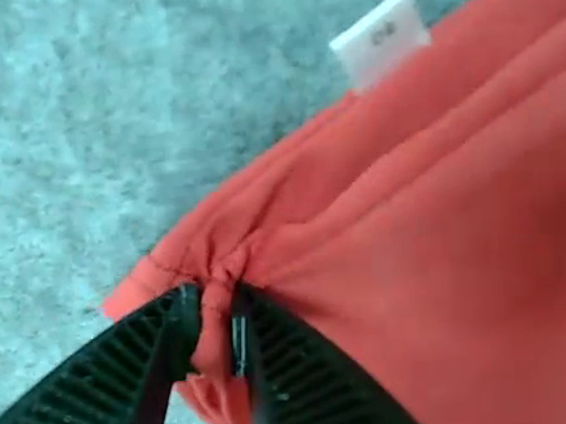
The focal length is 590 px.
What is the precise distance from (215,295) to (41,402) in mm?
42

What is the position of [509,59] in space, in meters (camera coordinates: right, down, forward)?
(0.040, -0.027, 0.111)

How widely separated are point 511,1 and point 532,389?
0.088m

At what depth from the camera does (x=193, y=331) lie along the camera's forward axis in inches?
4.66

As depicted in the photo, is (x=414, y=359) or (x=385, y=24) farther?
(x=414, y=359)

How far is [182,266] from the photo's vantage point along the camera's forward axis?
0.121 metres

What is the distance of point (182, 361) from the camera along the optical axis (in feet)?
0.387

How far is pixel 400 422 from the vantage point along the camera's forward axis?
0.090 meters

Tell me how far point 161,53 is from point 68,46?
0.017 metres

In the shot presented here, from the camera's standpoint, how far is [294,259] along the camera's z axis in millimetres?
123

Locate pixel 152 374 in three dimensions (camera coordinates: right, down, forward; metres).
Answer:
(-0.022, 0.028, 0.101)

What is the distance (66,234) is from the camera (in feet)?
0.387

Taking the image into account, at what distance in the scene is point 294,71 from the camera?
11.1 centimetres

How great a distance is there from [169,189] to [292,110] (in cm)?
2.9

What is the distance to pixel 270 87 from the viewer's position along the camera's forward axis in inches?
4.39

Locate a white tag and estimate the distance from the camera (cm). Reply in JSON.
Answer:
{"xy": [380, 33], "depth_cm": 10.9}

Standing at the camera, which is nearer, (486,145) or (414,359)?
(486,145)
